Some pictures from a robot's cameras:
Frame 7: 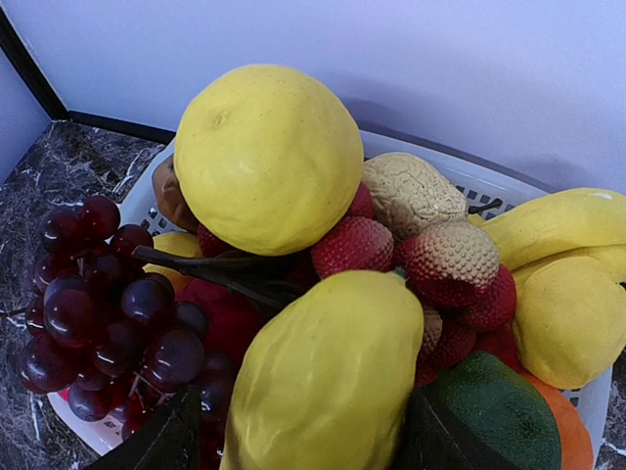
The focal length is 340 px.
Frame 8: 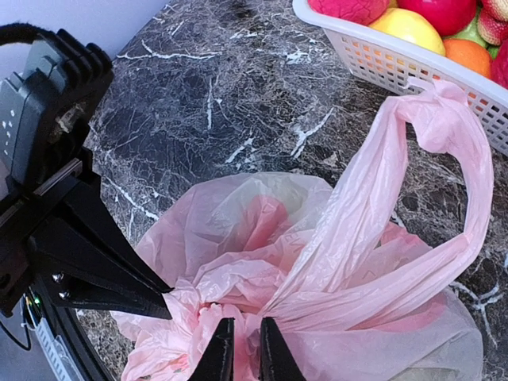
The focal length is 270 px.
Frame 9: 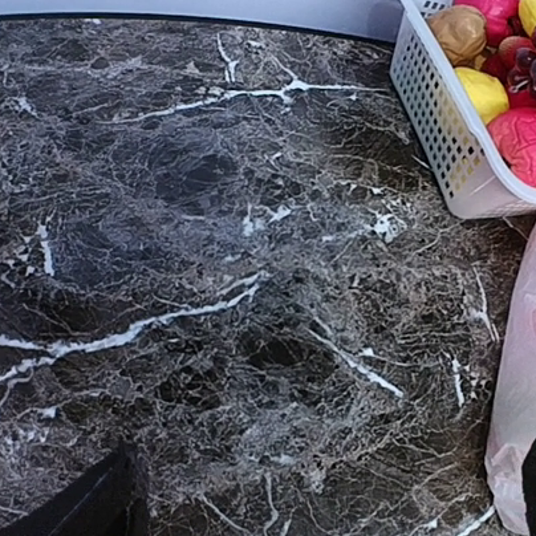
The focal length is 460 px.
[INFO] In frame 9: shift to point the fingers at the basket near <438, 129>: Right by 4 inches / up by 0 inches.
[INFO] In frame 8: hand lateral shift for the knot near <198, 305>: Left by 1 inch.
